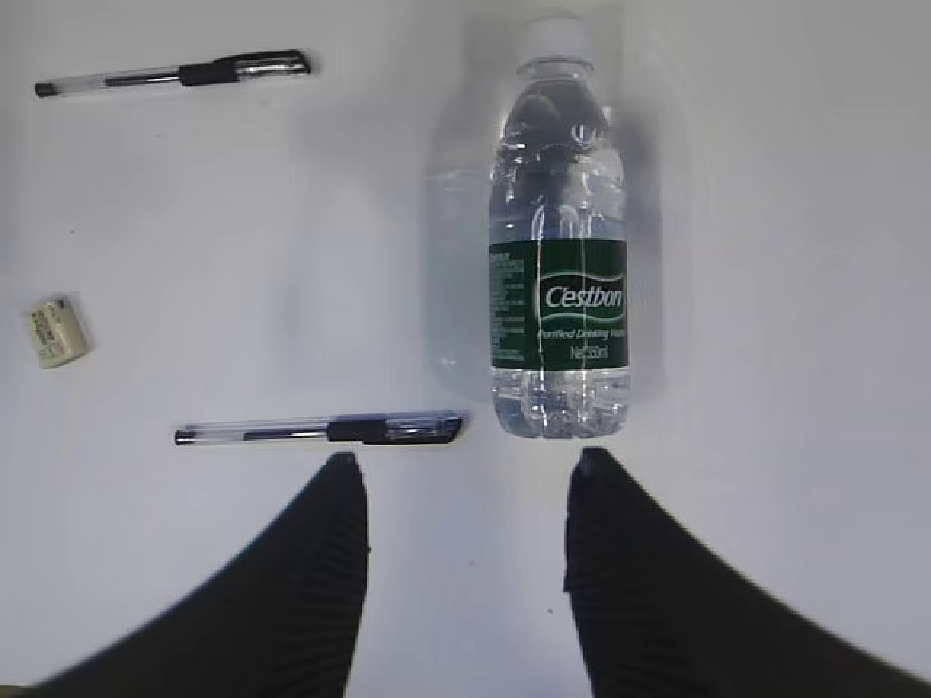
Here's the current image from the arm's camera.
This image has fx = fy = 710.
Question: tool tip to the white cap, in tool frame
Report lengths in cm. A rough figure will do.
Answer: right by 4 cm, up by 6 cm and forward by 22 cm

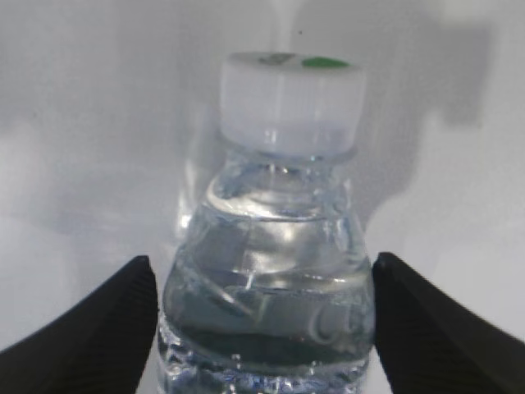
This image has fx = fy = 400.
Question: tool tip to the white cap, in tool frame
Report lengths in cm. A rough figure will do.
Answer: right by 1 cm, up by 5 cm and forward by 1 cm

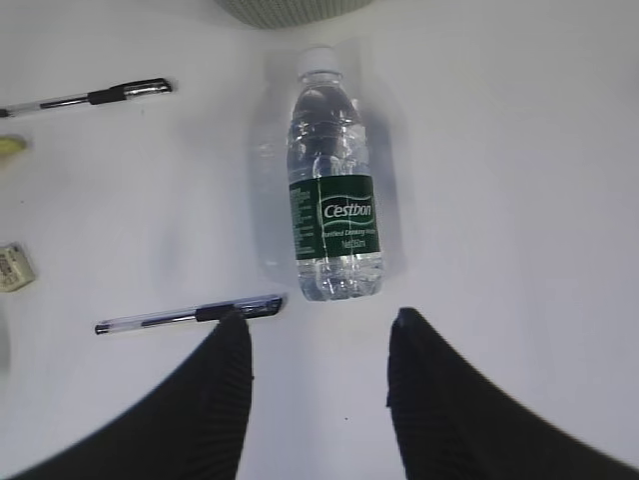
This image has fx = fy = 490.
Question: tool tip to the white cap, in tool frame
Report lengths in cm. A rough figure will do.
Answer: right by 1 cm, up by 3 cm and forward by 26 cm

